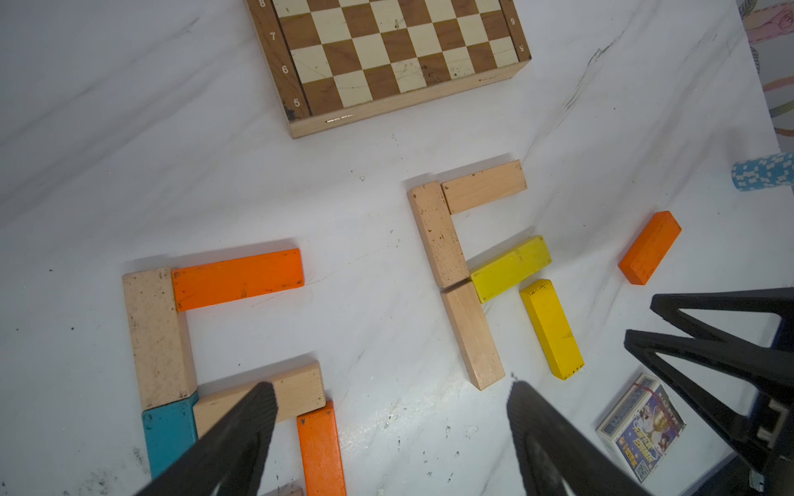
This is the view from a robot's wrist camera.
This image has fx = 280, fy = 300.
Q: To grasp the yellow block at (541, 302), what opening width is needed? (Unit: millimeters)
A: 34 mm
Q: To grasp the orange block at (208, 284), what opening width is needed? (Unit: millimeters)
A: 29 mm
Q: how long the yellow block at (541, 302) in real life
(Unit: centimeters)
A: close to 9.4 cm
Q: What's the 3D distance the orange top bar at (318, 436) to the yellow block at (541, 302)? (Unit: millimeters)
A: About 230 mm.
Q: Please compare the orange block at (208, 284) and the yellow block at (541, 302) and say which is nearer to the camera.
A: It's the orange block.
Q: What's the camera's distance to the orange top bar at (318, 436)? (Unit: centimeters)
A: Around 21.7 cm.
